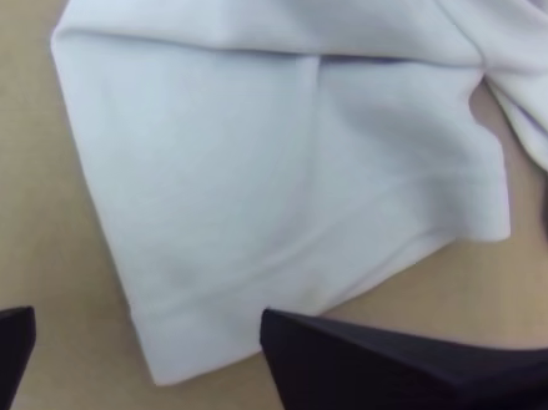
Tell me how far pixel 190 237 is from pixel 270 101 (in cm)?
5.6

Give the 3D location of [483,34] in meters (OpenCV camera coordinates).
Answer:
(0.114, -0.084, 0.192)

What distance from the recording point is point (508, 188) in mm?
199

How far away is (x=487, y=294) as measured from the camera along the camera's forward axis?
18.7 cm

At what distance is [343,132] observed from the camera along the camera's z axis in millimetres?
162

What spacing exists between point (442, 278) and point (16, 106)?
0.591ft

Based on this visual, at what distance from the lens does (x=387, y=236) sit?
0.164m

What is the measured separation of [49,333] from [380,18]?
0.174m

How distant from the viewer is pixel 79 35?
0.434ft

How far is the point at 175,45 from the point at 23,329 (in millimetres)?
108

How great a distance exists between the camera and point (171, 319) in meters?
0.133

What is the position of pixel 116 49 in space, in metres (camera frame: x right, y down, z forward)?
(-0.053, -0.056, 0.137)

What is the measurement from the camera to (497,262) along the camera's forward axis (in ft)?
0.626

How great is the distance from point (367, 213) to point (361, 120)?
0.035 meters

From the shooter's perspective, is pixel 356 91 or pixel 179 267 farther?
pixel 356 91

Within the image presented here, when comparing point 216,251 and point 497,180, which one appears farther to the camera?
point 497,180

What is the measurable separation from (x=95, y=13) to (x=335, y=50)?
9.1cm

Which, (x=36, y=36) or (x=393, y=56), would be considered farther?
(x=393, y=56)

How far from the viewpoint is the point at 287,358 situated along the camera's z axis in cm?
9.7

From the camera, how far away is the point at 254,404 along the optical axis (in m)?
0.142

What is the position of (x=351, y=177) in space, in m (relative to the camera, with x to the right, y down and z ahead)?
(0.030, -0.010, 0.161)
